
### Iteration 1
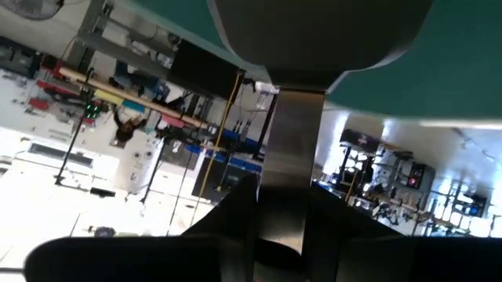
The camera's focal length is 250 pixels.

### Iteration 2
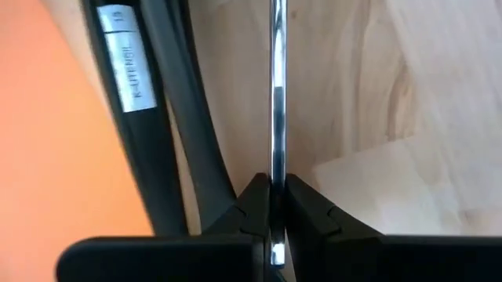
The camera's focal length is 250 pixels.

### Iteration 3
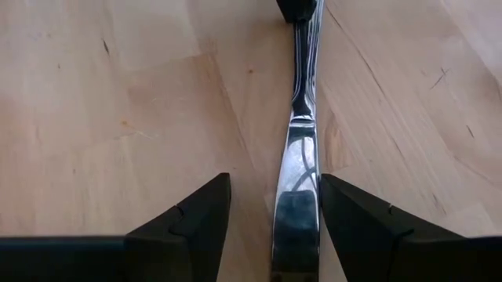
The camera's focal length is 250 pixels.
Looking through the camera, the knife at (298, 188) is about 9 centimetres away.
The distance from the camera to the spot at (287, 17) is 12 centimetres.
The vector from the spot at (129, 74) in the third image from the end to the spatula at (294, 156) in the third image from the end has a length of 258 centimetres.
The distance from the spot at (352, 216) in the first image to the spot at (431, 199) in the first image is 521 centimetres.
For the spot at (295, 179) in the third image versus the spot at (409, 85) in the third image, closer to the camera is the spot at (295, 179) in the third image.
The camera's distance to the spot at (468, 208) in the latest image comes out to 10 centimetres.
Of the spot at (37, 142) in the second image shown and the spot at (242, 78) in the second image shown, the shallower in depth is the spot at (242, 78) in the second image shown.
